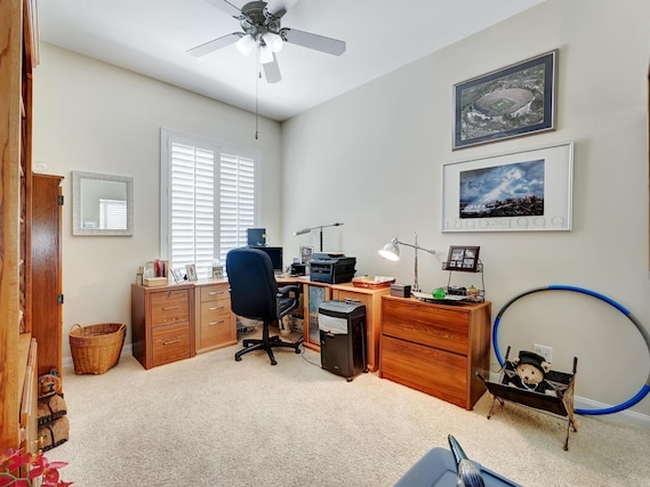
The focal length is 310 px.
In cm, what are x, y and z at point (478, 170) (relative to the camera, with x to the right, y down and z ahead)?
(127, -61, 263)

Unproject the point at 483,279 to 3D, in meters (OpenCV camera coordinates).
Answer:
(1.32, 0.31, 2.63)

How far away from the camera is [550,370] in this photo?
2259 millimetres

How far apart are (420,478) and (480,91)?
276 cm

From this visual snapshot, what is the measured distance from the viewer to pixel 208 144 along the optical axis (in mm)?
3718

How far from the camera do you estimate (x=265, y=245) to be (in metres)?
4.02

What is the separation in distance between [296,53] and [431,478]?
10.5ft

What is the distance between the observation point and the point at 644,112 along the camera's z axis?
1980 millimetres

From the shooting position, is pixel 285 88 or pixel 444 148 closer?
pixel 444 148

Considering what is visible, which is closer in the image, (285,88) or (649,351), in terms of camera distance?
(649,351)

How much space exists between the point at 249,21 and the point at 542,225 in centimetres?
259

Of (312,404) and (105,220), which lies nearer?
(312,404)

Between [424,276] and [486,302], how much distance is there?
24.4 inches

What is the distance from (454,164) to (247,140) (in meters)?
2.69

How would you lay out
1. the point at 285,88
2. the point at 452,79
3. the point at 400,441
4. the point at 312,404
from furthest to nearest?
1. the point at 285,88
2. the point at 452,79
3. the point at 312,404
4. the point at 400,441

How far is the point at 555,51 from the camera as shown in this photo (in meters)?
2.27

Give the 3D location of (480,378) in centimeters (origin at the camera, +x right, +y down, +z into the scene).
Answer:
(109, 95, 223)

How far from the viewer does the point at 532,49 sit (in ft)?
7.79

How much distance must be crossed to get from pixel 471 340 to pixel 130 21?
3.58m

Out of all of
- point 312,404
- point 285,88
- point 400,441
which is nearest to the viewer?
point 400,441

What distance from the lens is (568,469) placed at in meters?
1.69

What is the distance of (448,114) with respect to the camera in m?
2.82

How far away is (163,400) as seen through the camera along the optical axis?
7.35 feet
